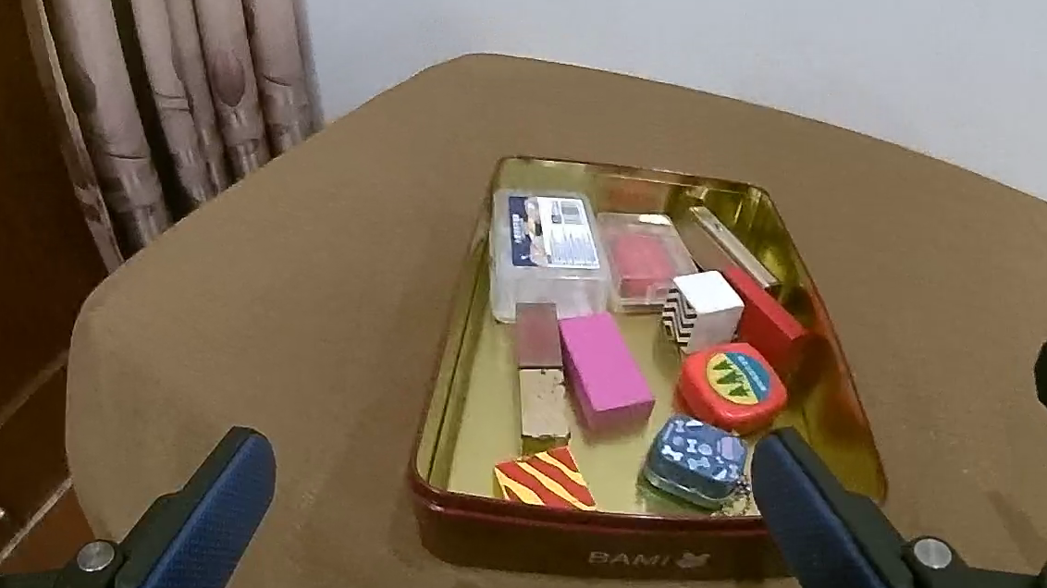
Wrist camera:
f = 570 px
> Which side of the photo, bottom or top, should a crop start from so that the yellow-and-green badge disappears before the red-and-yellow striped block located at (546, 479)?
[a] top
[b] bottom
a
> If the hand sits mid-frame, which side of it, right or left, has less room to spare because of the yellow-and-green badge?
[a] right
[b] left
a
> If the image were flipped left-to-right, on which side of the red-and-yellow striped block located at (546, 479) would the yellow-and-green badge be, left or right?
[a] right
[b] left
b
> Suppose you stand behind the camera facing the same way. Which shoulder, left or right, is the small blue patterned tin located at (695, 460) closer to?
[a] left
[b] right
b
> Rotate this image 180 degrees: would the yellow-and-green badge then appear lower than the red-and-yellow striped block located at (546, 479)?
[a] yes
[b] no
a
